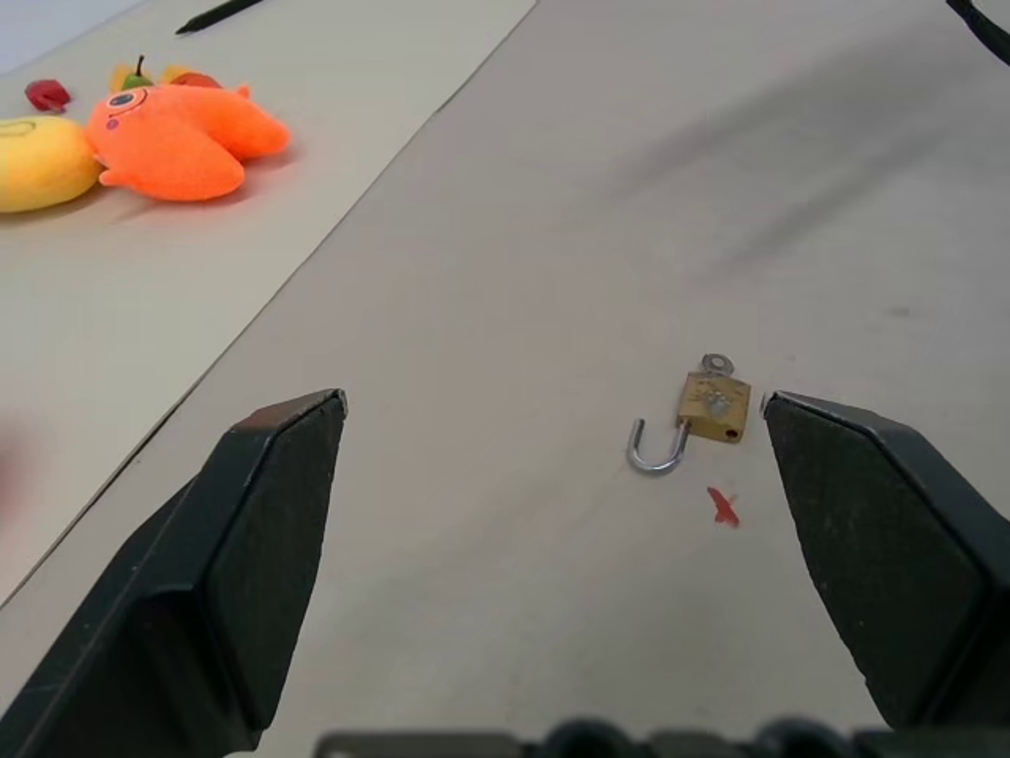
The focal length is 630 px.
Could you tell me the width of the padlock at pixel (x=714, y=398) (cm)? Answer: 2.4 cm
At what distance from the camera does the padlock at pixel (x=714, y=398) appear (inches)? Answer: 9.1 in
